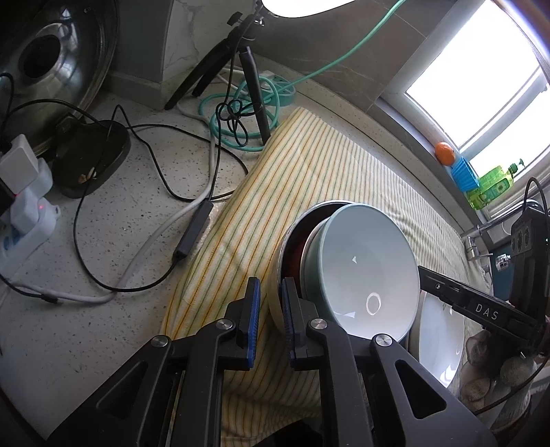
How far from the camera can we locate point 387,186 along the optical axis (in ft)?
1.147

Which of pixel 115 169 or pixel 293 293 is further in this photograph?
pixel 115 169

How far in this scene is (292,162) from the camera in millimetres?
276

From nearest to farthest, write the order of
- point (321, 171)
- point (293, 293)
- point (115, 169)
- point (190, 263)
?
1. point (293, 293)
2. point (190, 263)
3. point (115, 169)
4. point (321, 171)

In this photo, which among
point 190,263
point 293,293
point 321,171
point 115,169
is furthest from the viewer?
point 321,171

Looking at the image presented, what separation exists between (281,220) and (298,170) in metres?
0.084

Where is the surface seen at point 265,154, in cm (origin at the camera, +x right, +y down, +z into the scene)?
(-0.7, -9.6, 26.4)

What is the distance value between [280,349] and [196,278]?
0.103m

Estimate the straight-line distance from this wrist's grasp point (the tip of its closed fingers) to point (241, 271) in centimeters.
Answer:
6.9

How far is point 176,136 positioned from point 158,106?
83 mm

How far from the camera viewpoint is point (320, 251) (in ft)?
0.397

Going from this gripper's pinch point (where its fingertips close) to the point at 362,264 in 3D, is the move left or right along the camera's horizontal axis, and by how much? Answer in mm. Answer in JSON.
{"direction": "right", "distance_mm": 69}

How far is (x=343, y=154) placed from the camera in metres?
0.334

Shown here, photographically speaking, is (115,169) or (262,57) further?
(262,57)

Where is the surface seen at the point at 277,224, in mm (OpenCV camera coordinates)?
(7, -5, 231)

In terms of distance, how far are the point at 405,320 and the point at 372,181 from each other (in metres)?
0.268

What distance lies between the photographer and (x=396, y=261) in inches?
6.13

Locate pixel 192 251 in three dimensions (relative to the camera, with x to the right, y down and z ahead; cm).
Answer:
(-8.2, 2.4, 21.0)

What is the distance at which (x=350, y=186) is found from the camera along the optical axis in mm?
302

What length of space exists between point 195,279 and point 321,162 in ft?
0.779

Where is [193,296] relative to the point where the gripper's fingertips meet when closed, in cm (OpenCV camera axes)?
(-6.7, 2.4, 3.8)

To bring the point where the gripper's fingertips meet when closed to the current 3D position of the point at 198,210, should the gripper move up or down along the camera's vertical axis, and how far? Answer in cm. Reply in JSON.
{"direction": "up", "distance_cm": 5.5}

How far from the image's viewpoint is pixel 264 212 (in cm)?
23.2

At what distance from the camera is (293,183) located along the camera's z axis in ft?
0.854

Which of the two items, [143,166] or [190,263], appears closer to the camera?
[190,263]

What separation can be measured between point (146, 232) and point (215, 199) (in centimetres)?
9.2

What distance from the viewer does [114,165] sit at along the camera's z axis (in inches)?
8.30
